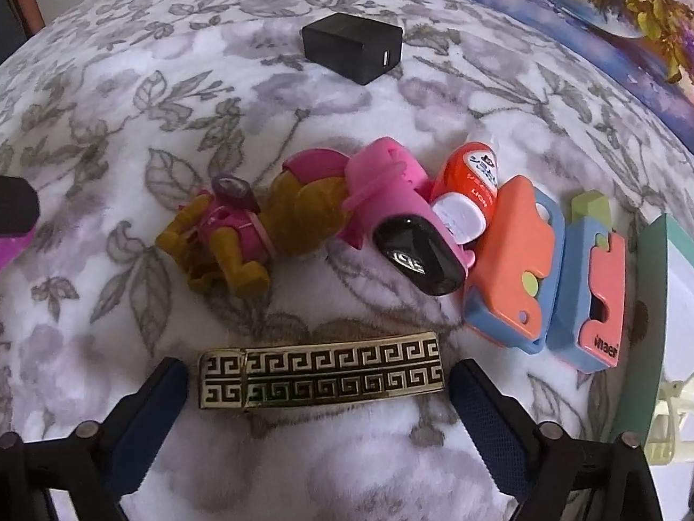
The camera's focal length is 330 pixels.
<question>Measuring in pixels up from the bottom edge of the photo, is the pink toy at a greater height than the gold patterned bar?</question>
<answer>yes</answer>
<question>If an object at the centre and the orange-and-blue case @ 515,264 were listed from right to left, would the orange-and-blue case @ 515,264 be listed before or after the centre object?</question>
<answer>before</answer>
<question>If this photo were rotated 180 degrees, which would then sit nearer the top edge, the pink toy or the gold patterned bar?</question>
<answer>the gold patterned bar</answer>
